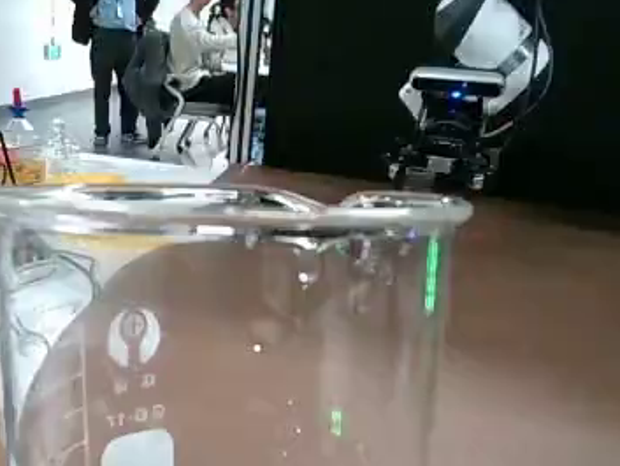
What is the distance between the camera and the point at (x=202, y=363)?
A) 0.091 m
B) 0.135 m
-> B
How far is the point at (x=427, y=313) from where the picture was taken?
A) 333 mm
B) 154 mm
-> B
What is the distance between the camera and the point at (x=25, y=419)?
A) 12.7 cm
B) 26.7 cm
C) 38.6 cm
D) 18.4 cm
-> A
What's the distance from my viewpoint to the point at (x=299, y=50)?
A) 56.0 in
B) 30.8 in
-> A
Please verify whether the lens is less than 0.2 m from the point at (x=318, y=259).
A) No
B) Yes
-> B
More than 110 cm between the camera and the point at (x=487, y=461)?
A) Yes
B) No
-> B
